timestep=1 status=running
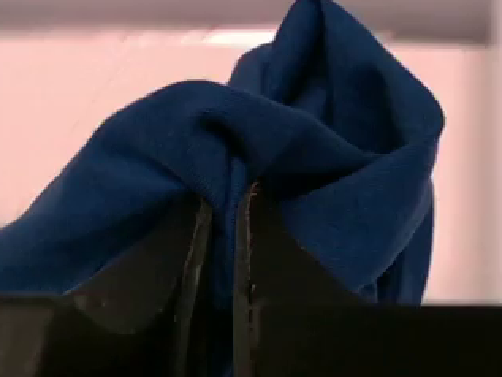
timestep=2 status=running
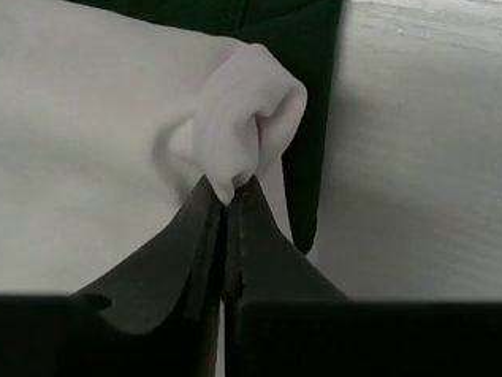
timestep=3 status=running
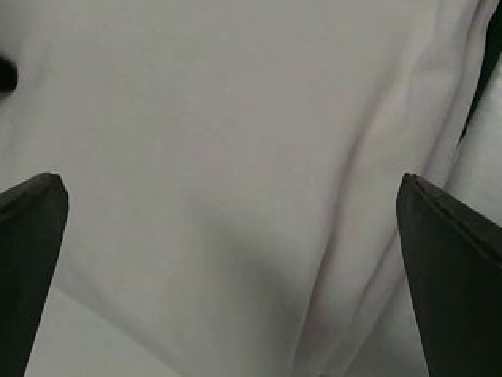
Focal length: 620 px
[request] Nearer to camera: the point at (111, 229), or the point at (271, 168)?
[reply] the point at (271, 168)
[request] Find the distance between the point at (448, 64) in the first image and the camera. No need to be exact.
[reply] around 54 centimeters
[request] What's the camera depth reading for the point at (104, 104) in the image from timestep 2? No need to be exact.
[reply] around 18 centimeters
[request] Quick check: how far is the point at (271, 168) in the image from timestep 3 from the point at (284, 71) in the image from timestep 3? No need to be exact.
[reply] around 4 centimeters
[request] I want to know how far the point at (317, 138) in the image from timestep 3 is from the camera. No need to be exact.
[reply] around 23 centimeters
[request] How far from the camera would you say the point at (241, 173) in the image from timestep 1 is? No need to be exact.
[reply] around 12 centimeters
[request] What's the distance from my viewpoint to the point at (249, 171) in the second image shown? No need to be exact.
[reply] around 14 centimeters
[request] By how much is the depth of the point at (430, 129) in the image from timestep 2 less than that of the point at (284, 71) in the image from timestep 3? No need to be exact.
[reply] 5 centimeters
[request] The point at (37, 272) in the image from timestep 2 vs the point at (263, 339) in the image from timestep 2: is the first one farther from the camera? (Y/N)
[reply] Y
